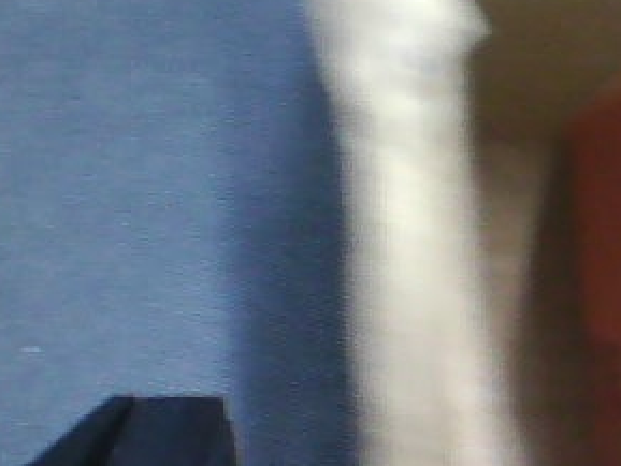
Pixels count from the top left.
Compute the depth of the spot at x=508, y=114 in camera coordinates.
11.4 in
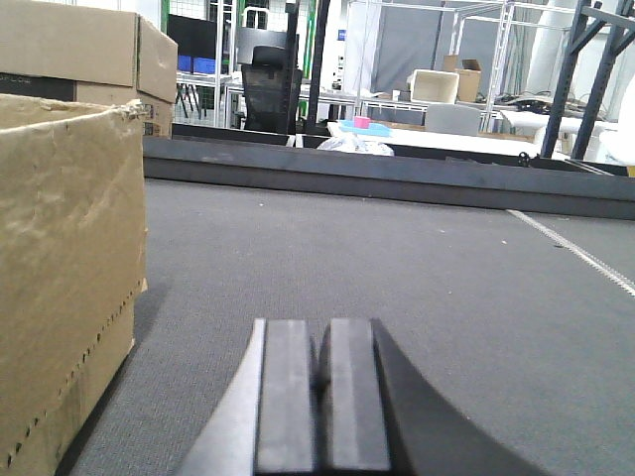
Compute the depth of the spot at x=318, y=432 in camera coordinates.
3.3 in
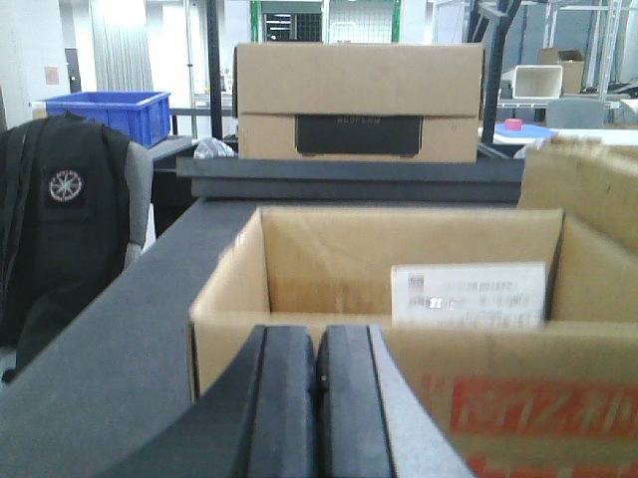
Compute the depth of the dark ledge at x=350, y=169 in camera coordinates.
36.1 in
